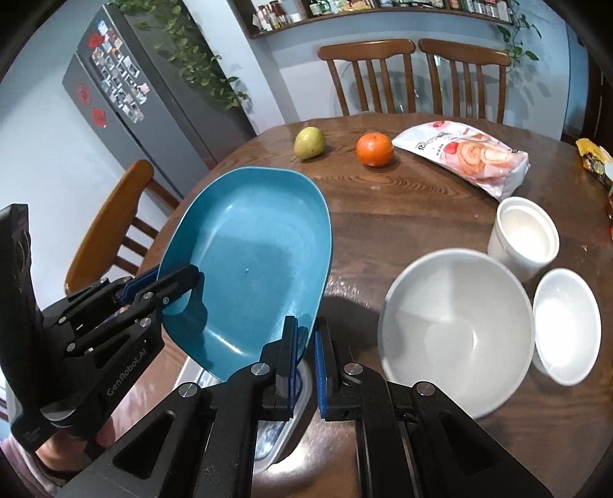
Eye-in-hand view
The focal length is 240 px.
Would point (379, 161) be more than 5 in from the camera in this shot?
yes
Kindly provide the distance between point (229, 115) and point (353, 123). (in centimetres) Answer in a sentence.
Measured in 3D, the distance from point (229, 115) to point (353, 123) is 103 cm.
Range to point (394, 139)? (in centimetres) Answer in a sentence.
Point (394, 139) appears at a camera distance of 36 cm.
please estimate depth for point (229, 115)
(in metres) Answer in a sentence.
In this image, the depth of point (229, 115) is roughly 1.14 m.
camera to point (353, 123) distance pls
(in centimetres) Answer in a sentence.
Relative to the camera, point (353, 123) sits at a depth of 46 cm.
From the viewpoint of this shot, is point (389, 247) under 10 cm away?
no
